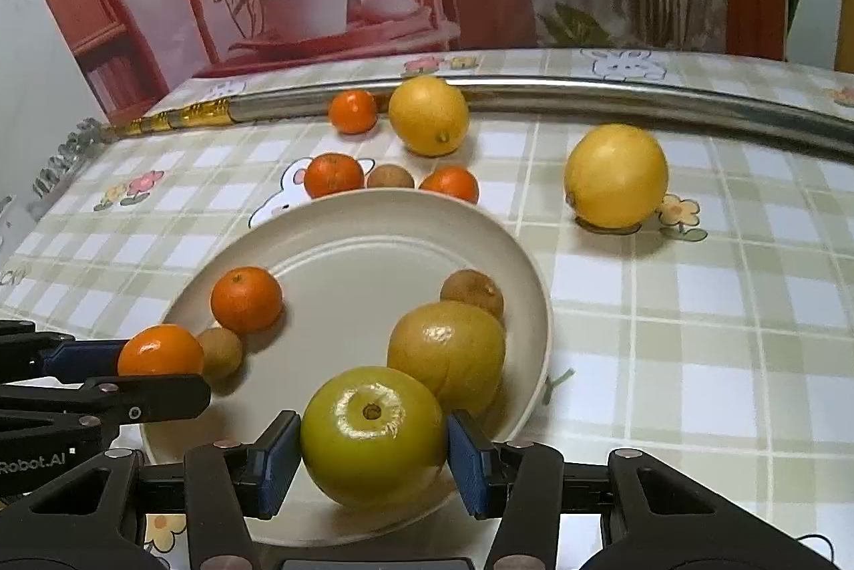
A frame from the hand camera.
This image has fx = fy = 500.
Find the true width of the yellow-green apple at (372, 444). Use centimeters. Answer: About 3.8 cm, judging by the image.
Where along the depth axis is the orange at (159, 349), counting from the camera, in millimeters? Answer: Its depth is about 208 mm.
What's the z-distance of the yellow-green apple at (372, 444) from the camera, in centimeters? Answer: It's about 11.8 cm away.
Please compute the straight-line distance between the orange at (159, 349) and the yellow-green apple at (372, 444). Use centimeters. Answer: My estimate is 13.3 cm.
